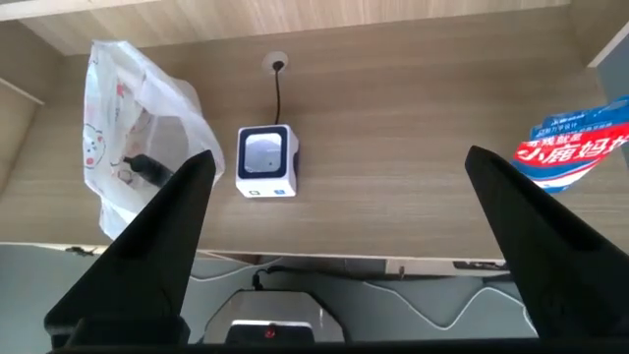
The scanner at pixel x=266, y=160 appears at a camera distance of 533 mm.
Straight-line distance, pixel x=283, y=81 to the scanner at pixel x=266, y=160: 212 mm.
The vector from pixel x=291, y=298 to pixel x=146, y=174 has a length of 731 mm.
The distance between the camera and pixel x=214, y=89 comes out to 685 mm.
The distance between the camera and pixel x=146, y=174 comes out to 495 mm.
Looking through the camera, pixel x=283, y=81 is about 660 mm away.
Measured from the camera, pixel x=543, y=85 is 561 mm away.
